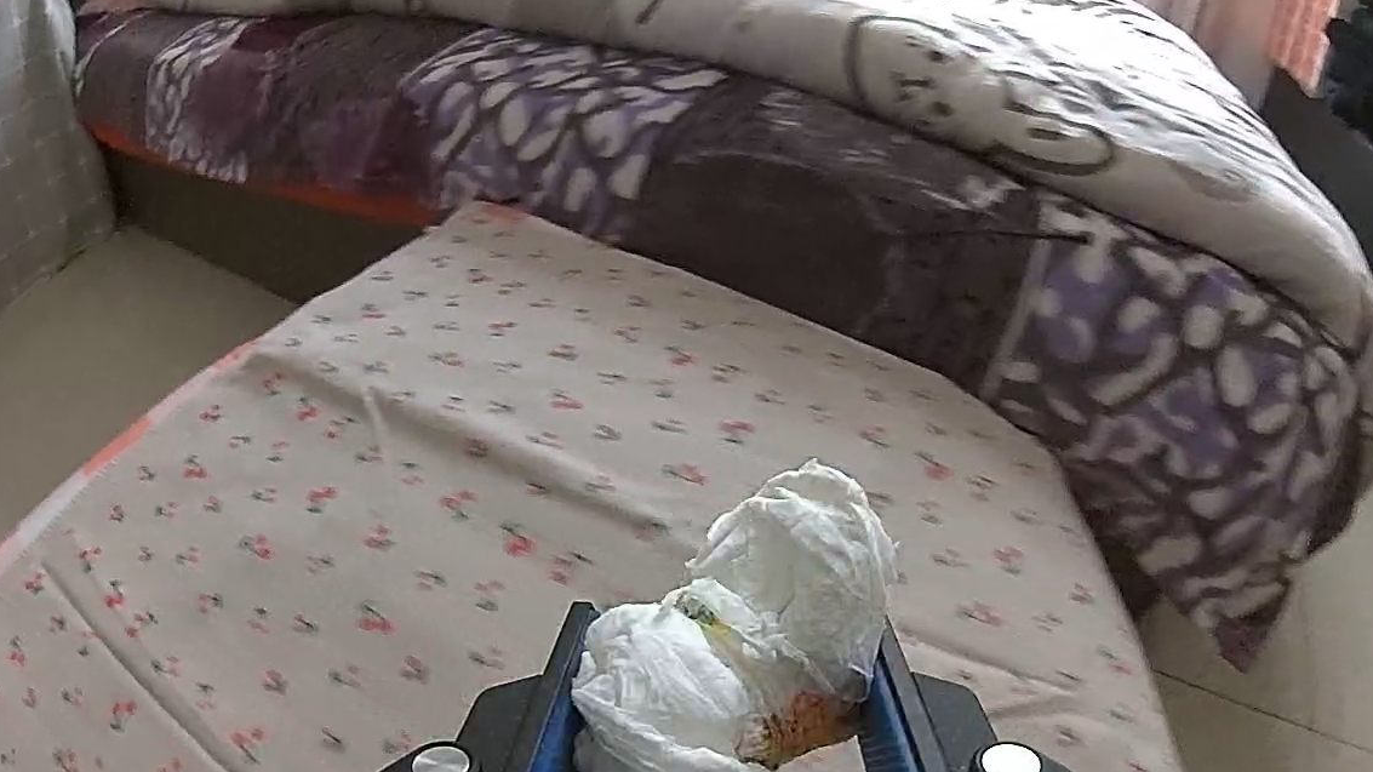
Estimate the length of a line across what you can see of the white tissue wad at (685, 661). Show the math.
True size: about 3.0 cm
Edge pixels: (619, 606), (795, 753)
Apparent size = sqrt((795 - 619)^2 + (753 - 606)^2) = 229 px
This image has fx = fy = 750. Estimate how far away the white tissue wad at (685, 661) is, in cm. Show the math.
Distance from the camera = focal length * true size / apparent size = 750 * 3.0 / 229 = 9.8 cm
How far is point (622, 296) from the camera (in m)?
0.460
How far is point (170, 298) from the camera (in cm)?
84.9
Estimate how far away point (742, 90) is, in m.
0.517
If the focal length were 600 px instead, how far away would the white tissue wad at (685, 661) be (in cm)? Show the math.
Distance from the camera = focal length * true size / apparent size = 600 * 3.0 / 229 = 7.9 cm
